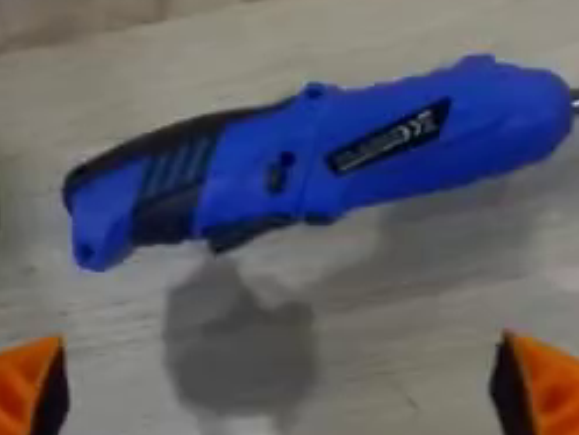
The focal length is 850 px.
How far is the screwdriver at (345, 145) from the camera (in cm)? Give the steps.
Actual span ≈ 19.7 cm
Edge pixels: (71, 222), (568, 84)
Span in the image = √((568 − 71)² + (222 − 84)²) = 516 px
Depth = focal length × actual span ÷ span in the image = 850 × 19.7 ÷ 516 = 32.5 cm
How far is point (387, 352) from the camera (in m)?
0.37
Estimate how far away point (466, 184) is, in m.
0.33
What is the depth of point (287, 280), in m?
0.37
